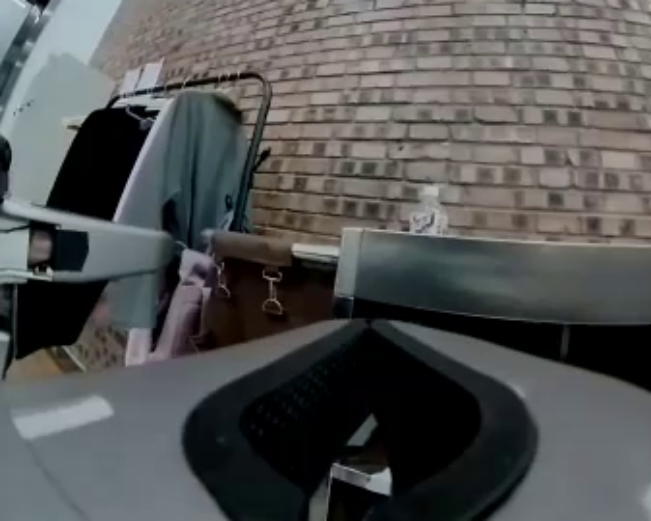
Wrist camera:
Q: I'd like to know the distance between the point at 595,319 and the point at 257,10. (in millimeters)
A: My estimate is 1574 mm.
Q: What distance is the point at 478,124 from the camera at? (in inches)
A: 26.3 in or so.
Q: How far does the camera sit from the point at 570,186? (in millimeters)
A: Maybe 572 mm.
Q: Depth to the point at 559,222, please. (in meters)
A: The depth is 0.593 m.
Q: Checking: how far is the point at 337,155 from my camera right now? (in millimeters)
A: It's 851 mm away.
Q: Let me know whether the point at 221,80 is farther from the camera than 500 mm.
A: yes
